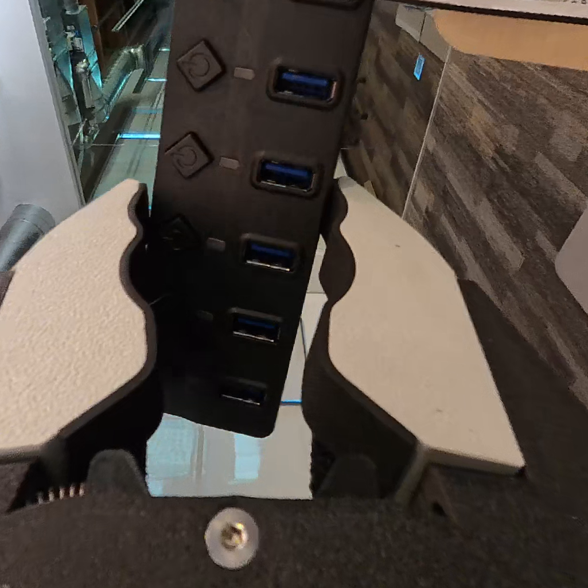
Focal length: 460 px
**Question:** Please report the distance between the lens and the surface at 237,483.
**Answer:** 2.86 meters

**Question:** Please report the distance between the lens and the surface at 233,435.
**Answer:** 3.04 meters

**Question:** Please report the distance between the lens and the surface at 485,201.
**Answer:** 2.42 meters

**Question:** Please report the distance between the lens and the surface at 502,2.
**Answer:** 0.40 meters

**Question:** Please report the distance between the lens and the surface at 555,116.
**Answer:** 1.87 meters

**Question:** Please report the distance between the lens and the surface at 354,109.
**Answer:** 4.78 meters

